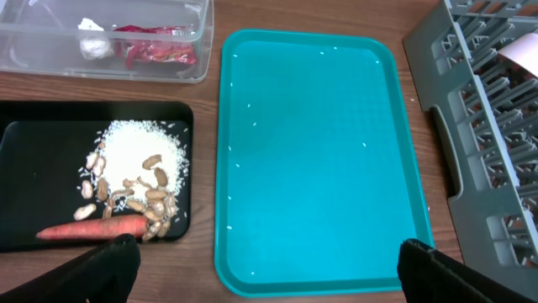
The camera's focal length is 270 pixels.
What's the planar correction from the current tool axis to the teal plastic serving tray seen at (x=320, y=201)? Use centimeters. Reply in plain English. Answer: To line the gripper up with the teal plastic serving tray seen at (x=320, y=201) in its own frame, it should move 7.3 cm to the right and 16.4 cm down.
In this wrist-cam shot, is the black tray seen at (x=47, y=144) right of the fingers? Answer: no
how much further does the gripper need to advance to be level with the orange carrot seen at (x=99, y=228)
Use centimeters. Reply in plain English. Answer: Along the tool axis, the orange carrot seen at (x=99, y=228) sits beyond the tool tip by 17.7 cm.
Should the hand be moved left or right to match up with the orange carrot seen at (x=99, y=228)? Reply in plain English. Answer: Relative to my fingers, the orange carrot seen at (x=99, y=228) is on my left.
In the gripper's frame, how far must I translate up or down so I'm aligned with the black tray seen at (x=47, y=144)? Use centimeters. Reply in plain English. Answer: The TCP, moving up or down in the gripper's own frame to center on the black tray seen at (x=47, y=144), needs to go 8.0 cm down.
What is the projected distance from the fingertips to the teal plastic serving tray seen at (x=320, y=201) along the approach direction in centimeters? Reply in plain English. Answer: Moving straight along its axis, the tool tip reaches the level of the teal plastic serving tray seen at (x=320, y=201) after 25.1 cm.
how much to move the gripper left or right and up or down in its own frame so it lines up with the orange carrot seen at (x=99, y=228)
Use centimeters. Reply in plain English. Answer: Aligning the claw with the orange carrot seen at (x=99, y=228) in the gripper's frame takes 20.1 cm to the left and 15.0 cm down.
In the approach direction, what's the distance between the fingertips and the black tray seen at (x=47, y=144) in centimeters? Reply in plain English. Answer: The fingertips would draw even with the black tray seen at (x=47, y=144) after a forward move of 26.3 cm.
